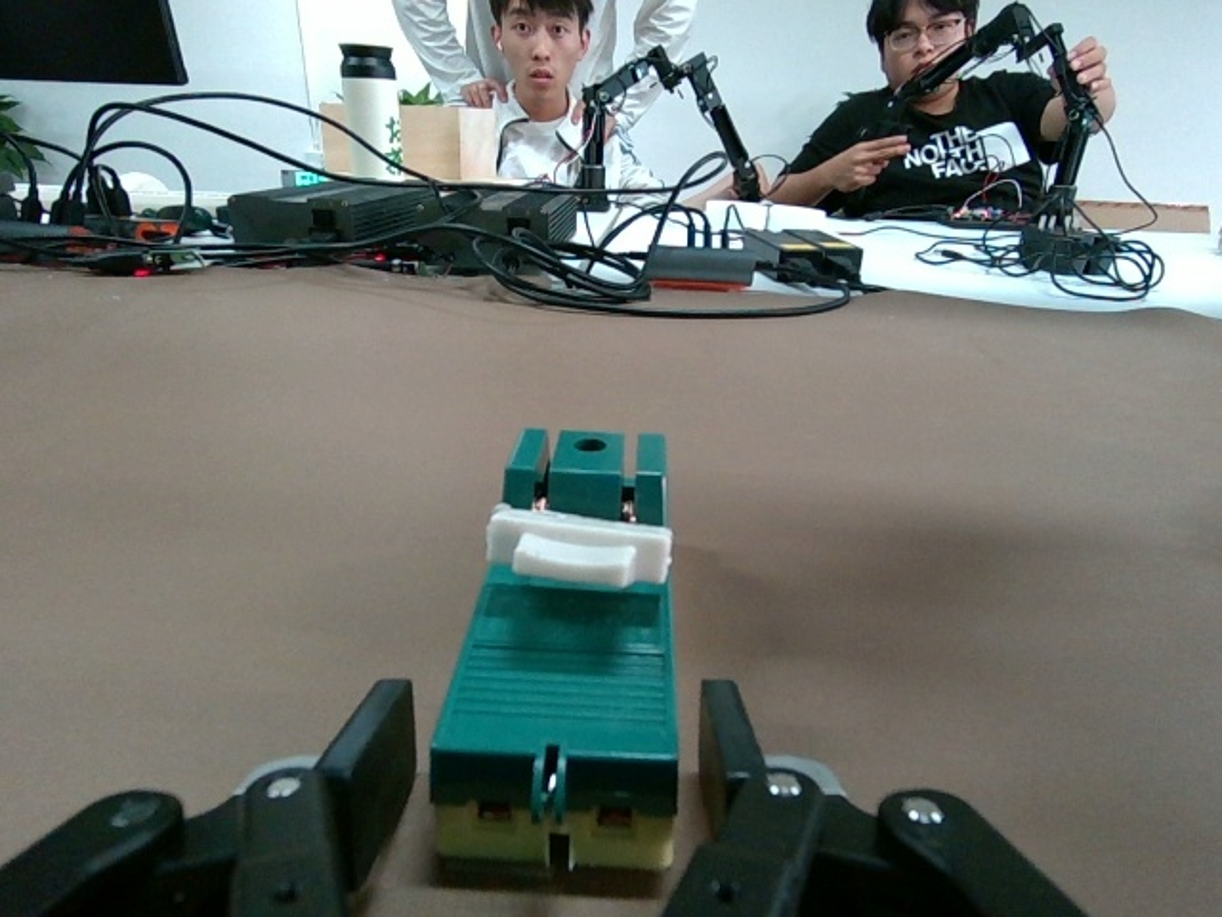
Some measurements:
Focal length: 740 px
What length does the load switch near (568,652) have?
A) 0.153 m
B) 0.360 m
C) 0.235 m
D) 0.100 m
D
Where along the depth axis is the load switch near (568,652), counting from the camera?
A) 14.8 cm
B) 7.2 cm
A
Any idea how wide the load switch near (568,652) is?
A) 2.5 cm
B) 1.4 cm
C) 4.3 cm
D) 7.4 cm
C
